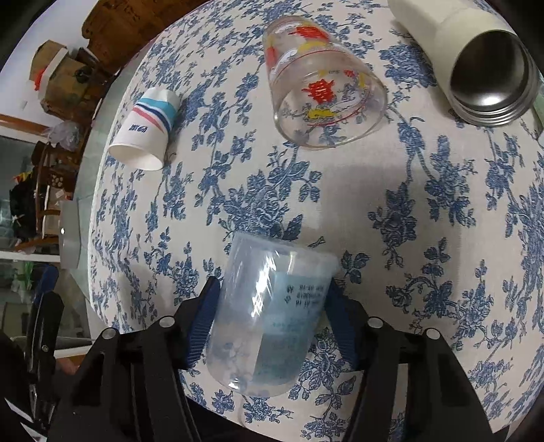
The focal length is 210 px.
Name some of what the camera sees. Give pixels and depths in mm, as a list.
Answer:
- translucent plastic cup [269, 313]: 87 mm
- floral tablecloth [442, 204]: 95 mm

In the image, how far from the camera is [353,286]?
0.117 metres

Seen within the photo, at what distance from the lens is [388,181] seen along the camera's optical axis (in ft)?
0.368

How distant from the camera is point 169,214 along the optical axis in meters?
0.193

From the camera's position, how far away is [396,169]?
110mm

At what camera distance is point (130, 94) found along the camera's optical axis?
32.9 cm

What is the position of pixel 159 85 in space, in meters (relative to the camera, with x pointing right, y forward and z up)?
(-0.191, 0.259, 0.248)

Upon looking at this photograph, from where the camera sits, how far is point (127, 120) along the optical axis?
0.162 meters

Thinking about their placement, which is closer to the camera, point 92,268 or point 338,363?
point 338,363

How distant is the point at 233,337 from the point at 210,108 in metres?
0.207

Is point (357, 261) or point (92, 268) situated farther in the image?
point (92, 268)

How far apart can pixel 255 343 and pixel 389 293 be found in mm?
82

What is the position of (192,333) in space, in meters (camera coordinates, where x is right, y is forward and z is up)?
(-0.031, 0.073, -0.042)

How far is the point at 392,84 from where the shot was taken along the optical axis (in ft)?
0.363

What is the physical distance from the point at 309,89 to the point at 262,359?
0.181 metres

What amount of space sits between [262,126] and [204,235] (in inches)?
4.02

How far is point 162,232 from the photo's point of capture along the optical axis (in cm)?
19.7

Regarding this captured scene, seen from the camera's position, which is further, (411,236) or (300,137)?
(300,137)
